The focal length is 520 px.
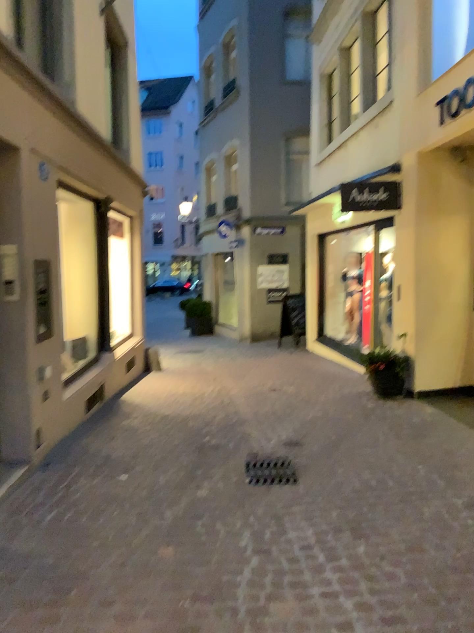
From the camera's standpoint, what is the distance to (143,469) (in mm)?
3898

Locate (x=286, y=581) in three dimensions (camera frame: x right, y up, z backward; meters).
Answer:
(0.23, -1.24, -2.40)

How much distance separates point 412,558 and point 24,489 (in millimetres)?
2519

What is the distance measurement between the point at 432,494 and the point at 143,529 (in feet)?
5.91

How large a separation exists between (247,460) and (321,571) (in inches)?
65.5

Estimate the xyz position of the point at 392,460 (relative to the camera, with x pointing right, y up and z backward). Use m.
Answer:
(1.21, -1.16, -4.03)

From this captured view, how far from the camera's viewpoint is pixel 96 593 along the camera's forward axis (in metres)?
2.31

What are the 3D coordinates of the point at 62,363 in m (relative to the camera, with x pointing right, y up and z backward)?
(-1.52, -0.47, -4.56)

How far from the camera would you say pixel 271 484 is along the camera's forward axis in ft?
12.2

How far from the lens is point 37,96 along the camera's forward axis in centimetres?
408

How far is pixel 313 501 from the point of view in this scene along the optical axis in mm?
3391

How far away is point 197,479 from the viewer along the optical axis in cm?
376

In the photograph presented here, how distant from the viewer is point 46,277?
4398 mm

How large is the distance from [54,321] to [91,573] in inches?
96.6

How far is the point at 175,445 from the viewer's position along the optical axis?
446 cm

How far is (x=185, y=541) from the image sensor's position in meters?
2.82

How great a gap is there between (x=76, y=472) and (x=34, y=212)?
2015 mm
